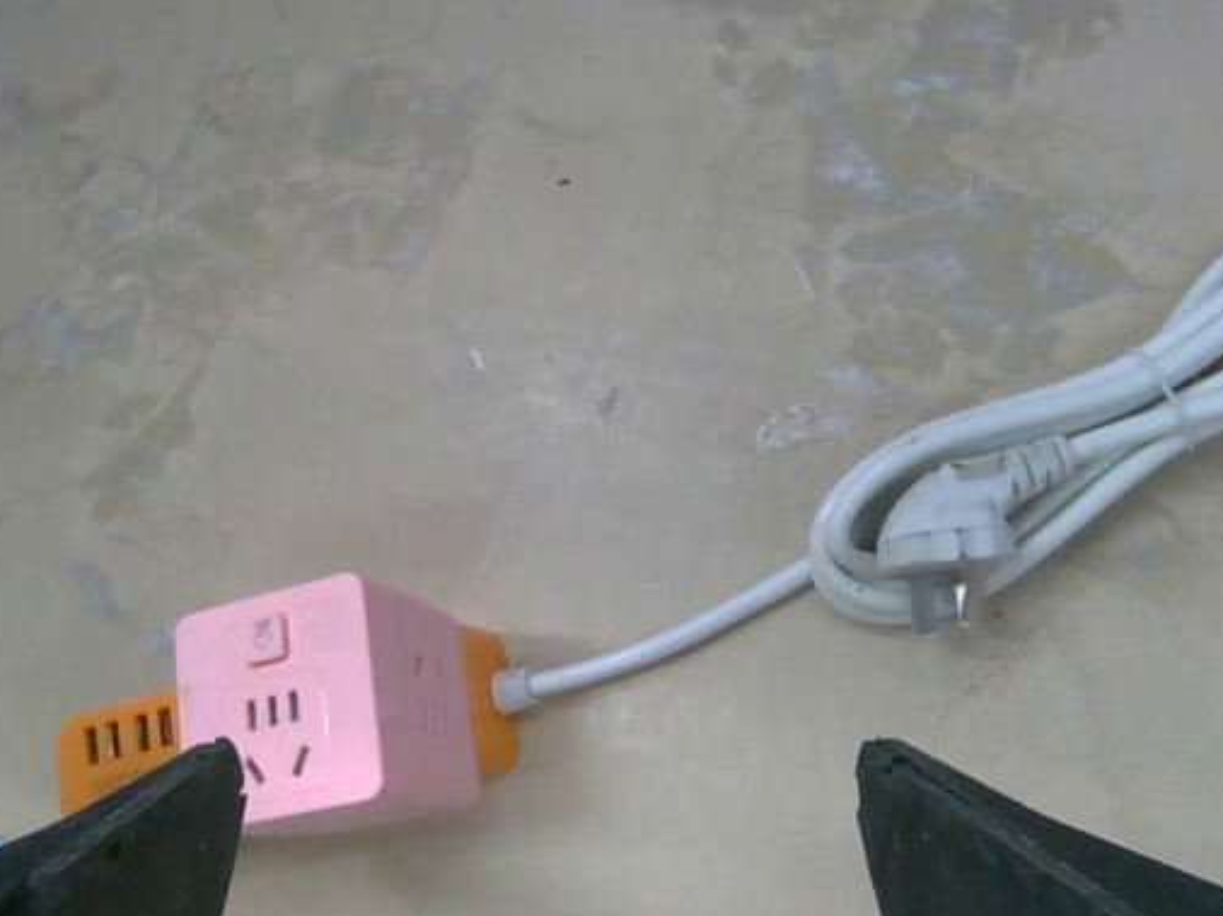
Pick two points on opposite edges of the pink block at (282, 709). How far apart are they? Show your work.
Real size: about 7.7 cm
Edge pixels: (181, 722), (466, 686)
Size in pixels = sqrt((466 - 181)^2 + (722 - 686)^2) = 287 px
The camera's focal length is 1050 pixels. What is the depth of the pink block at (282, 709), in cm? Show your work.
Depth = focal length * real size / size in pixels = 1050 * 7.7 / 287 = 28.2 cm
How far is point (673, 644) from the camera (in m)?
0.326
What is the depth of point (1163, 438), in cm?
27.6
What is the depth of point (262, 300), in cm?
41.0
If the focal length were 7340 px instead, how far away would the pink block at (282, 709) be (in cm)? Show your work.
Depth = focal length * real size / size in pixels = 7340 * 7.7 / 287 = 196.9 cm
